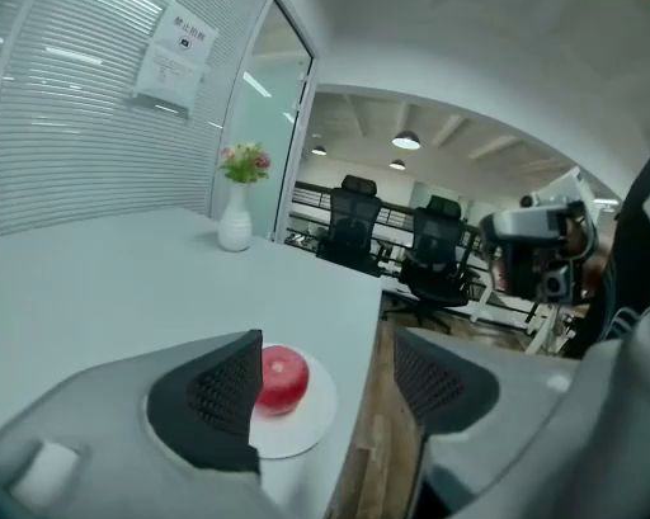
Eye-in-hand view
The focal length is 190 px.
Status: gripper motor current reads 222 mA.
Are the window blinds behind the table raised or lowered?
Lowered
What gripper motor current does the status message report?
The reported gripper motor current is 222 mA.
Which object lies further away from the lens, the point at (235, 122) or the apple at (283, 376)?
the point at (235, 122)
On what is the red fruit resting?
On a white plate
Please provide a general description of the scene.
A gripper with dark, textured fingertips is positioned over a white table that holds a red apple on a plate and a white vase of flowers. Behind the table are window blinds bearing a posted notice and a glass door. Black office chairs stand on a wood-look floor in the background, and a person holding a device is partly visible at the right.
